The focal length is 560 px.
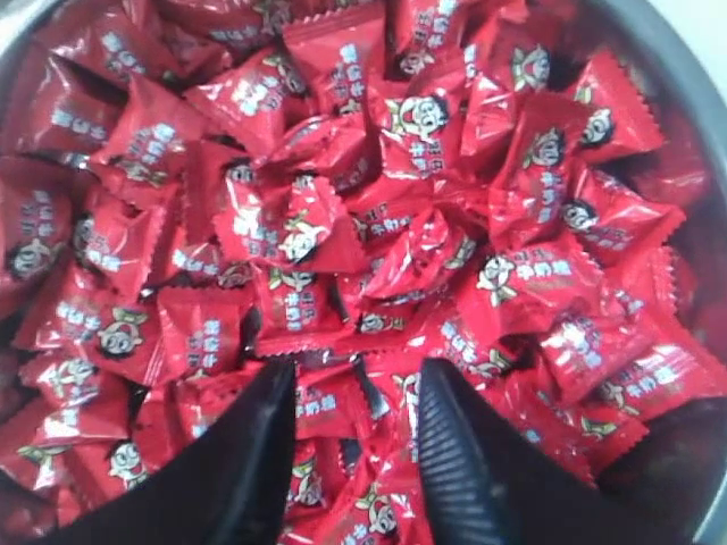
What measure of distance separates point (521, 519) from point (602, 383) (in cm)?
11.2

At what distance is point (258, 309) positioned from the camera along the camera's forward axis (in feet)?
0.566

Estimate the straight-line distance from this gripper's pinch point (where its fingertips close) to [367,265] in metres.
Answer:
0.047

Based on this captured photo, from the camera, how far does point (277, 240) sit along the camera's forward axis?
0.149m

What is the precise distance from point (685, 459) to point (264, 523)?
4.99 inches

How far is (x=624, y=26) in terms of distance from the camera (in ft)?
0.466

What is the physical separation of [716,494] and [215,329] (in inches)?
5.61

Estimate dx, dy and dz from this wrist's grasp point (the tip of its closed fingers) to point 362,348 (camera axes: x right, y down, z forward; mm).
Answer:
(1, -1, 51)

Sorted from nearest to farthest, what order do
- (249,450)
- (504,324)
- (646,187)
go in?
1. (249,450)
2. (504,324)
3. (646,187)

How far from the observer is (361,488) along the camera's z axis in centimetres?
17.3

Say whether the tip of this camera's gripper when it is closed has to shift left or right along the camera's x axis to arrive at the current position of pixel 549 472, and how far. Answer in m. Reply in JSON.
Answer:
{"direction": "right", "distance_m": 0.026}

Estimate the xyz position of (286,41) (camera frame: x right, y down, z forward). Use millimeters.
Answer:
(-20, -57, 154)

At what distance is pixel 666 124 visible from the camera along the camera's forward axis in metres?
0.150

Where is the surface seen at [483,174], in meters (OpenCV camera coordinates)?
(0.033, -0.020, 0.152)

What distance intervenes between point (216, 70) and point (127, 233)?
5.4 cm

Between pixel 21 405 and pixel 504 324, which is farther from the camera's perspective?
pixel 21 405

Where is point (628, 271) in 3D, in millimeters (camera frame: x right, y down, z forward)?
(77, 7, 163)

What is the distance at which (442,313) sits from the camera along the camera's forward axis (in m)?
0.169

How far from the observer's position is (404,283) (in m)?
0.149

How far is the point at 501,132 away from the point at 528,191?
0.017 meters

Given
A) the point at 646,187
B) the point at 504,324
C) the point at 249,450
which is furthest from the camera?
the point at 646,187

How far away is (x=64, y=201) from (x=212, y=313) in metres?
0.054

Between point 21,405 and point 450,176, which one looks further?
point 21,405

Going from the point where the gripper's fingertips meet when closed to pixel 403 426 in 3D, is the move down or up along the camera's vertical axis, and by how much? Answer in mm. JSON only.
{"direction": "down", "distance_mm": 21}

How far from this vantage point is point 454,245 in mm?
149

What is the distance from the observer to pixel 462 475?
3.19 inches
